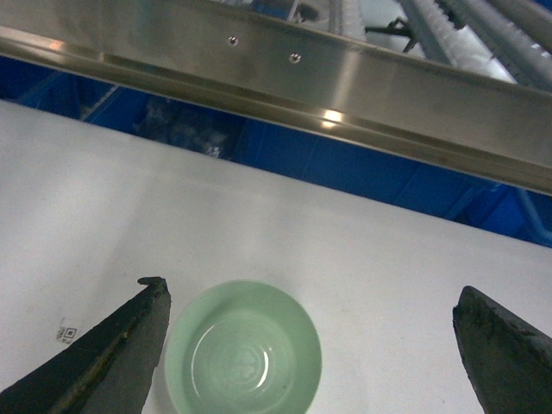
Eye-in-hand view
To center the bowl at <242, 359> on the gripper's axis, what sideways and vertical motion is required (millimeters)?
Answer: 46 millimeters left / 187 millimeters down
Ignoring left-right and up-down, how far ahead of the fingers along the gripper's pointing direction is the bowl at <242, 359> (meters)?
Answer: 0.117 meters
